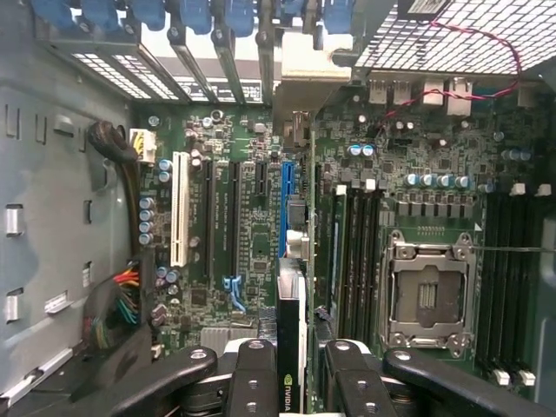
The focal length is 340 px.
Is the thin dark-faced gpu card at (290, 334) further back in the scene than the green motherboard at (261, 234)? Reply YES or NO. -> NO
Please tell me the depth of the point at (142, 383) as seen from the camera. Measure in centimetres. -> roughly 8.4cm
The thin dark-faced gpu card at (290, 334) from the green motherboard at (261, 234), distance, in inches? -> roughly 5.9in
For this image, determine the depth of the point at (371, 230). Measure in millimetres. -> roughly 267mm
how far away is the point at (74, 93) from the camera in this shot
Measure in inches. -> roughly 7.4in
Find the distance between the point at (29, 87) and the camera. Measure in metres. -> roughly 0.155m
